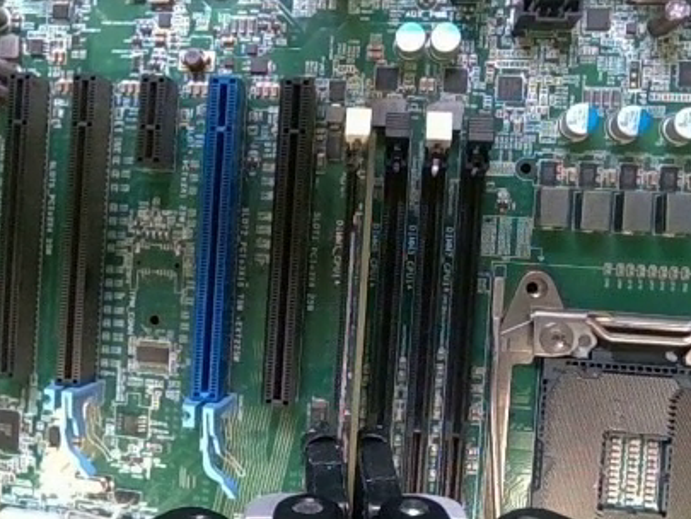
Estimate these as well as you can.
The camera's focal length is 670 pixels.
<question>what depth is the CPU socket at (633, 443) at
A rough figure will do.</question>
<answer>~18cm</answer>
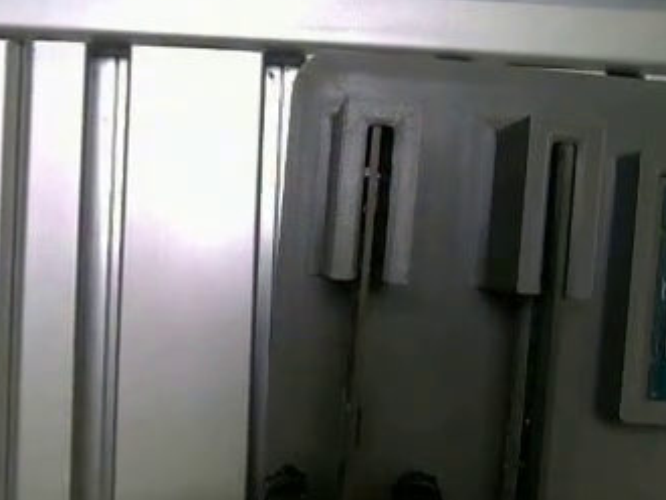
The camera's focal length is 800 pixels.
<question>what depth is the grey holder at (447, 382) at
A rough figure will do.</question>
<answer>~18cm</answer>
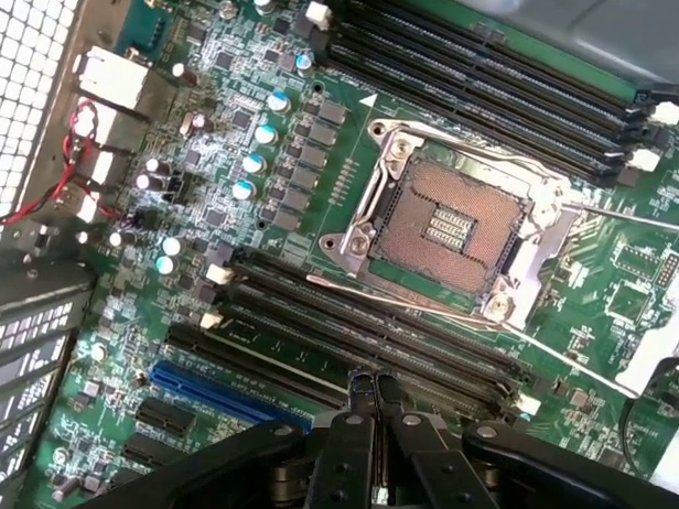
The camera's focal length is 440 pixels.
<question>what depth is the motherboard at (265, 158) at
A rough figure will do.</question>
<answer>~20cm</answer>
